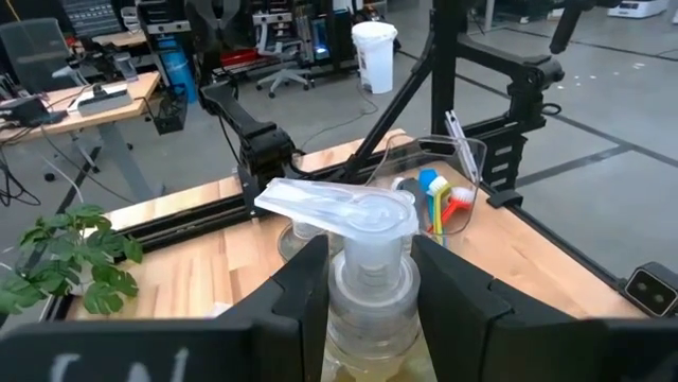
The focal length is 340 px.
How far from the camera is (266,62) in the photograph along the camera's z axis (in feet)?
13.837

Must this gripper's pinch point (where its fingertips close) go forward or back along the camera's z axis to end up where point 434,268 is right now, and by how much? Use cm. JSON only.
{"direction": "back", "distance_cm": 2.6}

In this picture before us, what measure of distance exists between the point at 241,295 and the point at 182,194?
0.351 meters

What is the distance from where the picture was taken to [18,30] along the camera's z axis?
9.322 feet

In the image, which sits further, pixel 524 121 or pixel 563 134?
pixel 563 134

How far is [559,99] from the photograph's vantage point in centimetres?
291.5

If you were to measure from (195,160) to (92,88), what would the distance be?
108.6cm

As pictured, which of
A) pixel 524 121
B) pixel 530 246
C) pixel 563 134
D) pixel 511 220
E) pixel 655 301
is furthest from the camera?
pixel 563 134

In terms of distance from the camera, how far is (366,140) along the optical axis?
673mm

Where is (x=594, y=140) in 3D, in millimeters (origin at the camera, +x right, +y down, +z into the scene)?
(1730, -367, 2323)

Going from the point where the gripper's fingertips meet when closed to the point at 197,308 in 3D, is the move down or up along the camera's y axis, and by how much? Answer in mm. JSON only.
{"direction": "down", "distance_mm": 148}

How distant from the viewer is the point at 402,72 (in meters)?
3.919

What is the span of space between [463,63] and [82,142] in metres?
4.093

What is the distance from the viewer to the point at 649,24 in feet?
14.298

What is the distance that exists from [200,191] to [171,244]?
6.45 inches

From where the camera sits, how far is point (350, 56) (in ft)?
13.985

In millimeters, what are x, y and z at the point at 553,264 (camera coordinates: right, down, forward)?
(301, 100, 484)

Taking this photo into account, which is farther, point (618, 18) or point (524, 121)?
point (618, 18)

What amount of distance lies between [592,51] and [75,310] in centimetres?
496.3

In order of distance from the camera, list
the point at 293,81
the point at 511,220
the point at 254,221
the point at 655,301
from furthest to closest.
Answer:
1. the point at 293,81
2. the point at 254,221
3. the point at 511,220
4. the point at 655,301

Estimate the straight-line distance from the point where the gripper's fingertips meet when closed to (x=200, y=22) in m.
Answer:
0.395

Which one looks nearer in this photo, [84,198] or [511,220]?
[511,220]

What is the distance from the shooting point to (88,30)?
3.749m

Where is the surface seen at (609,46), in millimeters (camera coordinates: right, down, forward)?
(3074, -1698, 3896)

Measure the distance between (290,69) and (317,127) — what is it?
1.473 meters

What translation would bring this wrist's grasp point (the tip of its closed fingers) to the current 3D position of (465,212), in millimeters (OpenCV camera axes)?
(201, 12, 475)

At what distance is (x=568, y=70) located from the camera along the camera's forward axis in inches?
135.56
